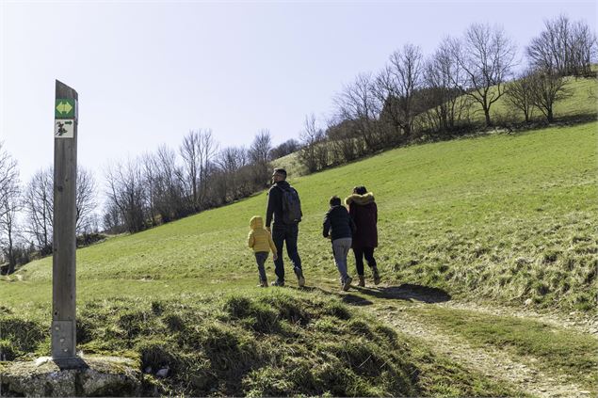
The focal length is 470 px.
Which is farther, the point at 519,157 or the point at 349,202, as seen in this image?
the point at 519,157

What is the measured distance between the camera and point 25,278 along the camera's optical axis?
125ft

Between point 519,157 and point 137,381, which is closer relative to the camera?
point 137,381

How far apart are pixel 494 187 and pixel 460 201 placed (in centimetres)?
660

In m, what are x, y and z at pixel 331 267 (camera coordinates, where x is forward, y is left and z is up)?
(15.83, -1.09, -2.33)

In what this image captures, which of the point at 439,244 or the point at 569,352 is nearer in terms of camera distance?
the point at 569,352

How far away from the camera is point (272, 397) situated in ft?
16.3

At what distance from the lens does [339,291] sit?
39.0 feet

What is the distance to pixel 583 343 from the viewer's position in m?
7.10

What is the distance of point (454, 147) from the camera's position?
5866 cm

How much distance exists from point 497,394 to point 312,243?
15874 mm

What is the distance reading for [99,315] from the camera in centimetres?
577

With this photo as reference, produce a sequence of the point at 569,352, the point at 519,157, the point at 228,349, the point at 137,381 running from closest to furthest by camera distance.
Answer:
the point at 137,381 → the point at 228,349 → the point at 569,352 → the point at 519,157

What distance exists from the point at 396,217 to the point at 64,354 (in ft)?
69.2

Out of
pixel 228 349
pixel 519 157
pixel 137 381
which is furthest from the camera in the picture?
pixel 519 157

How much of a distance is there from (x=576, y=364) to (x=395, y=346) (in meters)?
2.54

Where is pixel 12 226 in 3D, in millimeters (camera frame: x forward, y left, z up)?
(78500, 48131, -4591)

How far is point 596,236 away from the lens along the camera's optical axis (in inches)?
418

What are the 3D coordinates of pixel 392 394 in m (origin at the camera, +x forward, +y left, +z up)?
(5.37, -1.07, -2.25)

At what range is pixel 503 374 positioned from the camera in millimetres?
6375

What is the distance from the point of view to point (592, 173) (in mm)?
27453

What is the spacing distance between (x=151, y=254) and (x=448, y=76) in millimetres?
62658

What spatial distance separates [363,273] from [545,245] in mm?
4448
